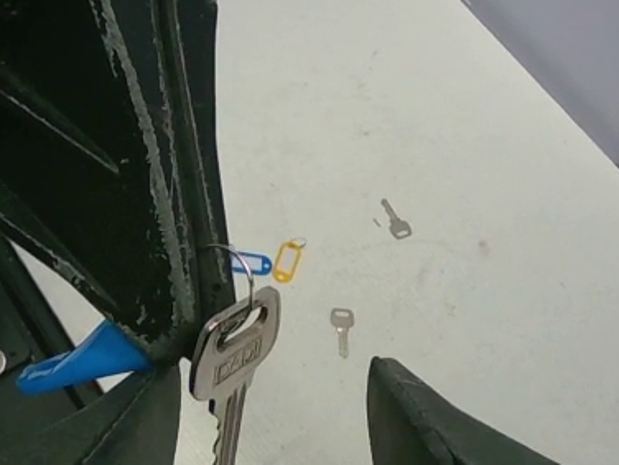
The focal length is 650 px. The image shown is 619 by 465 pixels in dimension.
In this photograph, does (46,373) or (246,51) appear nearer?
(46,373)

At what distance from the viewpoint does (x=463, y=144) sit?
82.8cm

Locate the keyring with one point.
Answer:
[224,256]

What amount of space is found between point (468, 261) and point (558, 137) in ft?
0.840

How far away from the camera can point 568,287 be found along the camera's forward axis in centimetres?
75.6

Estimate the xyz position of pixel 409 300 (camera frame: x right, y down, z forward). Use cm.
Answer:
(10.6, 7.4, 69.4)

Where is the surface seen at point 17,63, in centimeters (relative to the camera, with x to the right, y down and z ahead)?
(-6.2, -3.6, 13.8)

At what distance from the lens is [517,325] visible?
71.2 centimetres

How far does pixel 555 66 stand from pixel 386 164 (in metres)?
0.309

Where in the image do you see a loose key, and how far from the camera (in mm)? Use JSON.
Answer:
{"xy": [341, 324], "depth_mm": 661}

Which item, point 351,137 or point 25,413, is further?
point 351,137

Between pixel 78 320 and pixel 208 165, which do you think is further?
pixel 78 320

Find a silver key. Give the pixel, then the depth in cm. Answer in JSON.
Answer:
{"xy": [236, 361], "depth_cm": 12.8}

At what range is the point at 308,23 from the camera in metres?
0.867

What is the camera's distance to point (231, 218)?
692 millimetres

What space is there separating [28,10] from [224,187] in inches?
22.61

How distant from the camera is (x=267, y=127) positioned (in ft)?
2.509

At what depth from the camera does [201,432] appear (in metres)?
0.571

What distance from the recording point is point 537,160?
0.845 meters

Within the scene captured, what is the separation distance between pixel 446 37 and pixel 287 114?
0.939 feet
